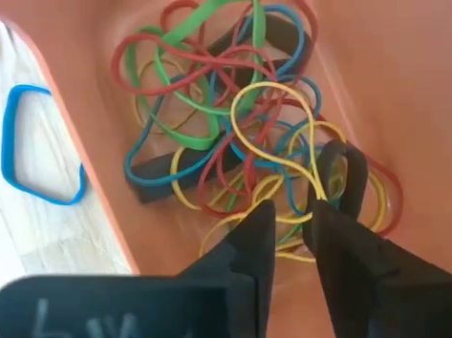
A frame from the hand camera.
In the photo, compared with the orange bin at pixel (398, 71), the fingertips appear lower.
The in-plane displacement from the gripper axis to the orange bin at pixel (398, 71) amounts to 5 cm right and 5 cm up.
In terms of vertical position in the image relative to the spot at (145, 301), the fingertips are further up.
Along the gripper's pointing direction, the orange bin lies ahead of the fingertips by 5 cm.
